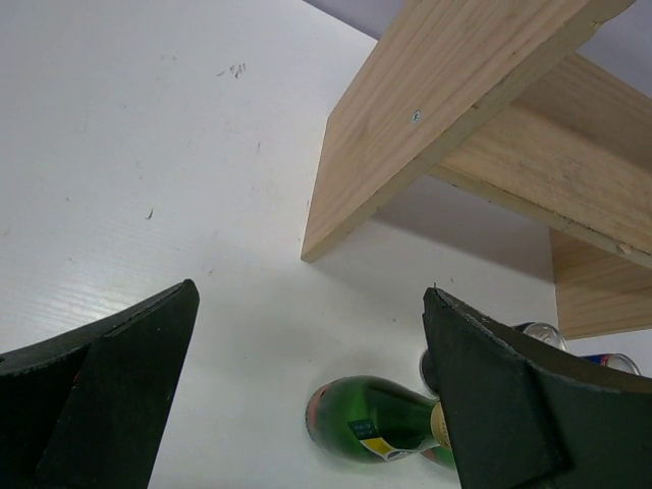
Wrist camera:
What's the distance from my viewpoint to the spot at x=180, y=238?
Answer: Roughly 38.4 centimetres
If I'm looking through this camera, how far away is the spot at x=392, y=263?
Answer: Roughly 47.2 centimetres
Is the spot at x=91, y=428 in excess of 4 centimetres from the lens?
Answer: Yes
